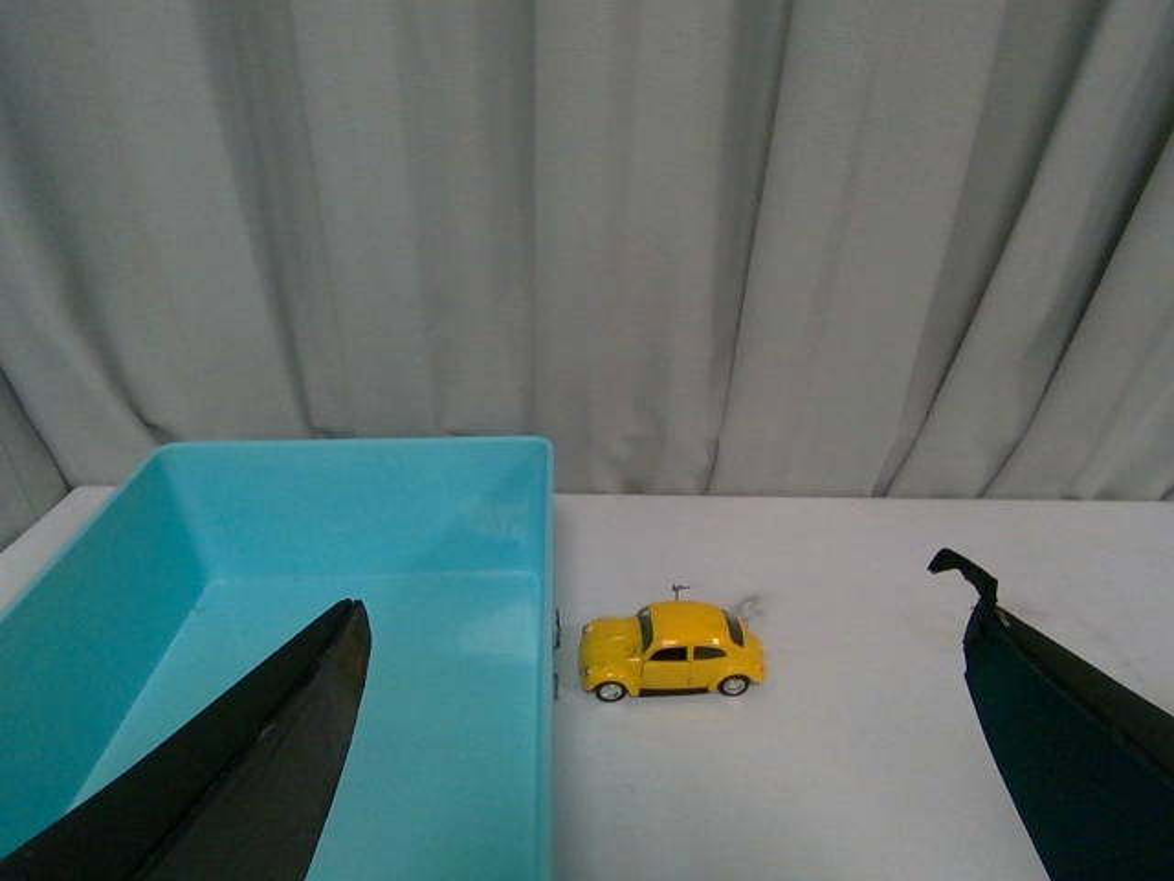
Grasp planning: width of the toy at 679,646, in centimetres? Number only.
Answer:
4.9
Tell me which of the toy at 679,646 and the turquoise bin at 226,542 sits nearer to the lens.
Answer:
toy
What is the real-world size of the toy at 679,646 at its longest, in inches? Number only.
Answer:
4.0
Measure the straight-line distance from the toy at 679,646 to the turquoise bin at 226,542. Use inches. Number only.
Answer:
11.8
